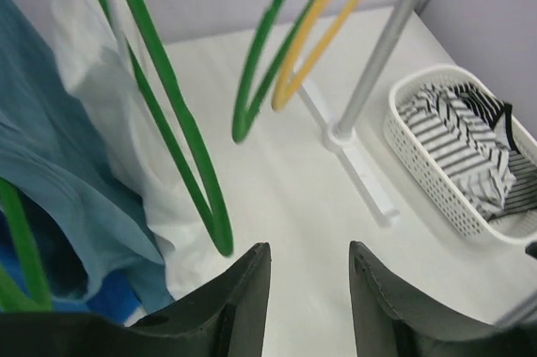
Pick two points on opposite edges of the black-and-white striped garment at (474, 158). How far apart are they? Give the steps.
True size ≈ 24.1 cm
Edge pixels: (418, 91), (505, 195)
Size in the image = √((505 − 418)² + (195 − 91)²) = 136 px
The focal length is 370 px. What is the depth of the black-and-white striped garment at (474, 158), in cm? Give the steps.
Depth = focal length × true size / size in the image = 370 × 24.1 / 136 = 65.6 cm
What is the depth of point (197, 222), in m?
0.404
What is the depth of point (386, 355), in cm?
7.3
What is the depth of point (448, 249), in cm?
64.0
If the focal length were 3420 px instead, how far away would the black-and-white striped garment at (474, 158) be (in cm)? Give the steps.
Depth = focal length × true size / size in the image = 3420 × 24.1 / 136 = 606.0 cm
